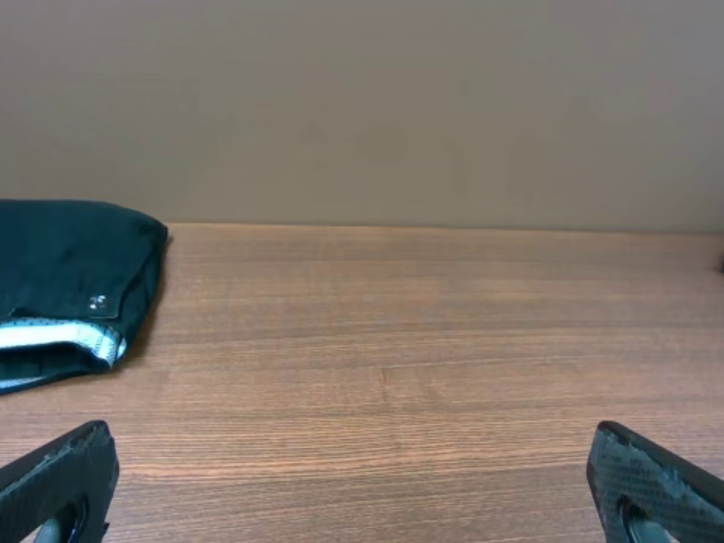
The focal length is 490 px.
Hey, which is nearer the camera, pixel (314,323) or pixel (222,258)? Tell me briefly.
Pixel (314,323) is nearer the lens.
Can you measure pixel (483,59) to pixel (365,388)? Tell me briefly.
That's roughly 40.4 cm.
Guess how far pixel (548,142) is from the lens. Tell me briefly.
About 62.4 cm.
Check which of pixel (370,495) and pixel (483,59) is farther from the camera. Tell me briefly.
pixel (483,59)
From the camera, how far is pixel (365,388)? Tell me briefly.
I'd estimate 37.2 cm.
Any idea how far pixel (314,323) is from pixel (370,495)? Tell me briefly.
I get 18.0 cm.
